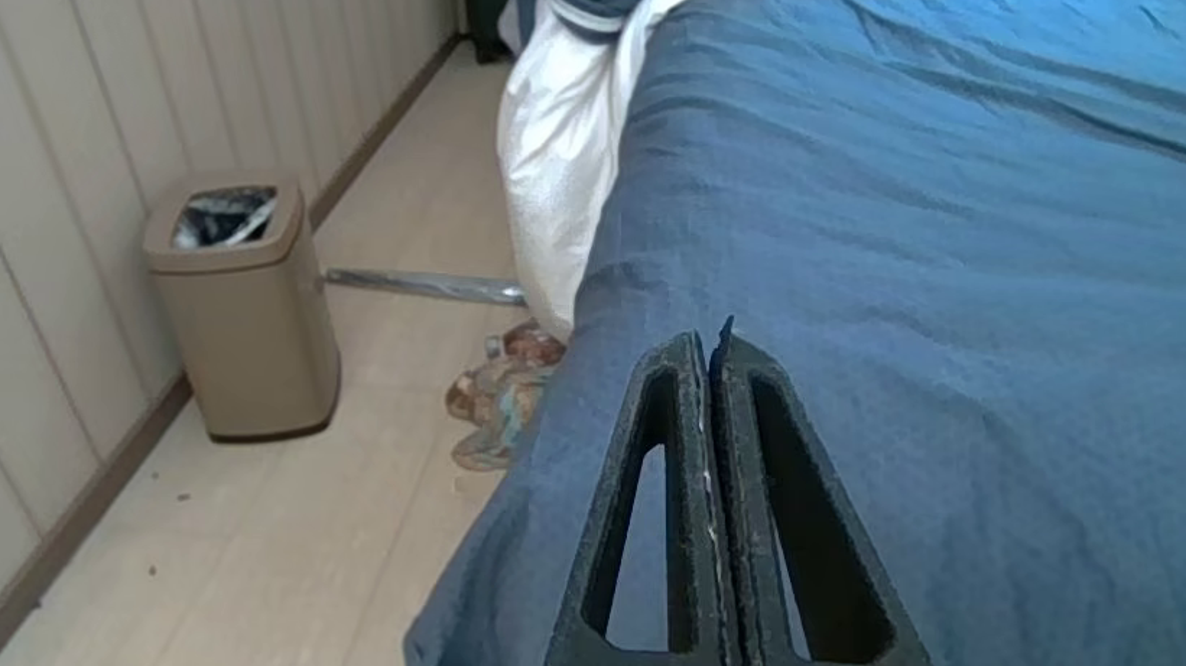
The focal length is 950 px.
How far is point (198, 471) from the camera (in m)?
1.01
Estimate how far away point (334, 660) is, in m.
0.83
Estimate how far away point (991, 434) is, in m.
0.38
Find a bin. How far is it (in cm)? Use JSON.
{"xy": [247, 312], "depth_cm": 96.9}
